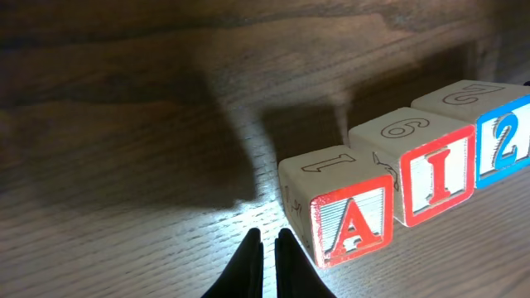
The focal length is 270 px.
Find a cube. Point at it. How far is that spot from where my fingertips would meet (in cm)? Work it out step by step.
Where the fingertips would meet: pixel (264, 244), depth ≈ 9.5 cm
Cube: pixel (337, 194), depth ≈ 8.1 cm
Ahead = object depth − fingertip depth = 8.1 − 9.5 = -1.4 cm
Right of the fingertips ≈ 2.2 cm
Down from the fingertips ≈ -2.0 cm
Total distance = √(ahead² + right² + down²) = √((-1.4)² + 2.2² + (-2.0)²) = 3.3 cm
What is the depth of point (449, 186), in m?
0.09
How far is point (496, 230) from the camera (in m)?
0.16
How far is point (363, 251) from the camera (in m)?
0.09
